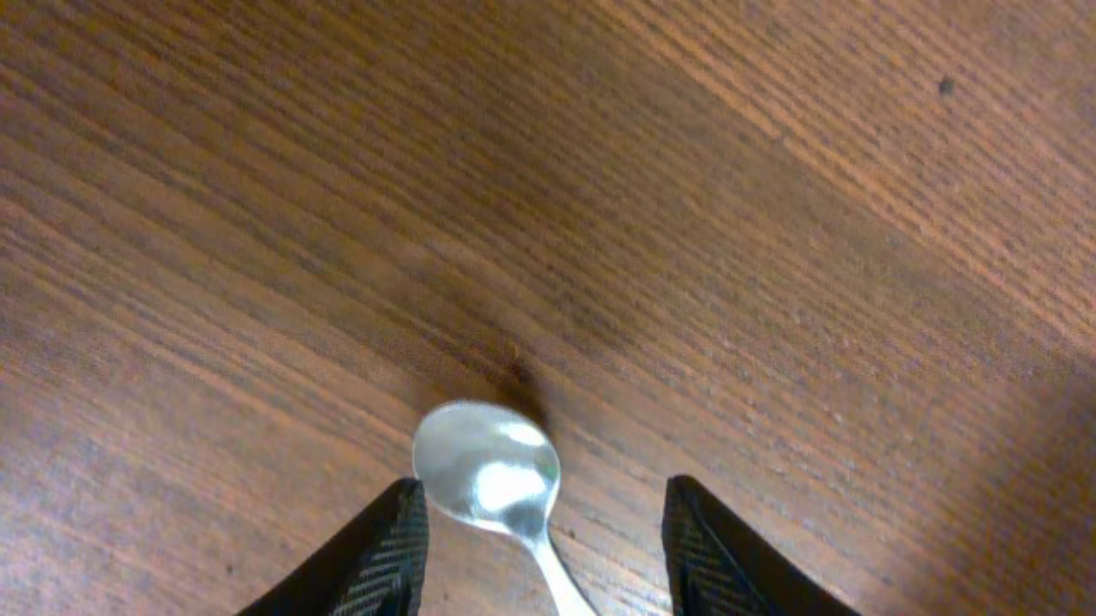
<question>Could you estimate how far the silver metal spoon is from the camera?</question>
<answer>The camera is 116 millimetres from the silver metal spoon.</answer>
